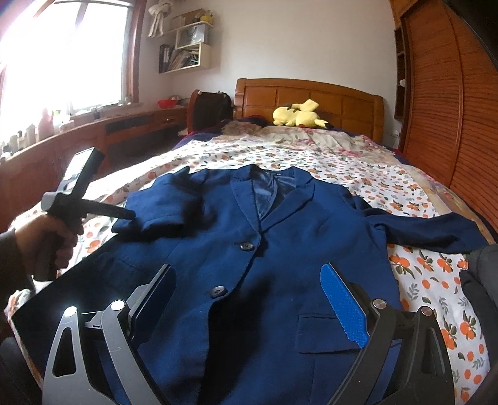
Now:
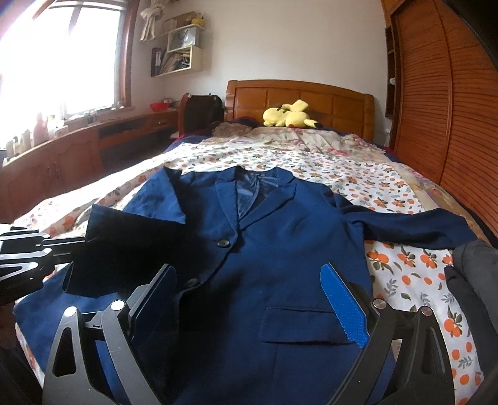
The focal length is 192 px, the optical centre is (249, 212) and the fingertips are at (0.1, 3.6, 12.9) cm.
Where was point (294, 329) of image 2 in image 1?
[329, 338]
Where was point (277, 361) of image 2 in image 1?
[315, 372]
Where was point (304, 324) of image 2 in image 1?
[338, 332]
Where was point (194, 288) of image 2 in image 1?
[223, 297]
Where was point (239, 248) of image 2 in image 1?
[263, 251]
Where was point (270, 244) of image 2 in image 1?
[295, 247]
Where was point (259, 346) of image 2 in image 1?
[295, 358]
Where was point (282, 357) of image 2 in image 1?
[320, 368]
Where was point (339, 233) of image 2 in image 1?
[363, 237]
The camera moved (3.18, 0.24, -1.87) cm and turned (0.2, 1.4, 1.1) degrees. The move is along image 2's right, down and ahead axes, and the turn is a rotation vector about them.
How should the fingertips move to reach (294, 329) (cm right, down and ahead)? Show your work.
In image 1: (329, 338)
Lens distortion: too large to triangulate
Depth ≈ 16.5 cm
Right of the camera ≈ 4.6 cm
Down from the camera ≈ 12.0 cm
Offset = (right, down, depth) - fingertips = (4.6, 12.0, 16.5) - (0.1, 3.6, 12.9) = (4.5, 8.4, 3.6) cm
Would the fingertips close on that exact spot? no
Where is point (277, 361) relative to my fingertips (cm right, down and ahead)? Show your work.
In image 1: (315, 372)
Lens distortion: too large to triangulate
Depth ≈ 13.3 cm
Right of the camera ≈ 2.5 cm
Down from the camera ≈ 13.5 cm
Offset = (right, down, depth) - fingertips = (2.5, 13.5, 13.3) - (0.1, 3.6, 12.9) = (2.4, 9.9, 0.4) cm
Would the fingertips close on that exact spot? no
